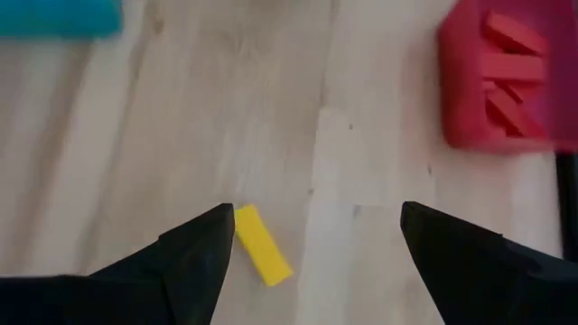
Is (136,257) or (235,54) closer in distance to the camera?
(136,257)

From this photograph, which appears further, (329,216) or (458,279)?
(329,216)

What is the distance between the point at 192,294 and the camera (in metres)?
0.070

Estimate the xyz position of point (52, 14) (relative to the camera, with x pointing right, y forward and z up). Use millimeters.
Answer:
(-210, 256, 132)

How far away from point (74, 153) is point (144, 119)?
0.225 ft

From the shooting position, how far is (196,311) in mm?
72

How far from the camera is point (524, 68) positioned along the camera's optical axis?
0.319 meters

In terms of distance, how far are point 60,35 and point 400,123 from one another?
1.191ft

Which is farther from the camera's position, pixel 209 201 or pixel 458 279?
pixel 209 201

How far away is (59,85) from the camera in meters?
0.277

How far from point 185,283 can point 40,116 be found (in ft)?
0.985

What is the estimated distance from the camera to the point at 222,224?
8.8 cm

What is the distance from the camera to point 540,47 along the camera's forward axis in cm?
32.8

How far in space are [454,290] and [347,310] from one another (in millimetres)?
232

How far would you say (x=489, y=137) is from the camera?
281mm

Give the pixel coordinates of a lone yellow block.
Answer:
[263, 246]

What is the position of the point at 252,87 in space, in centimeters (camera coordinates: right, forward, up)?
(-4.0, 30.9, 8.2)

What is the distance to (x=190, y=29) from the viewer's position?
1.018 feet
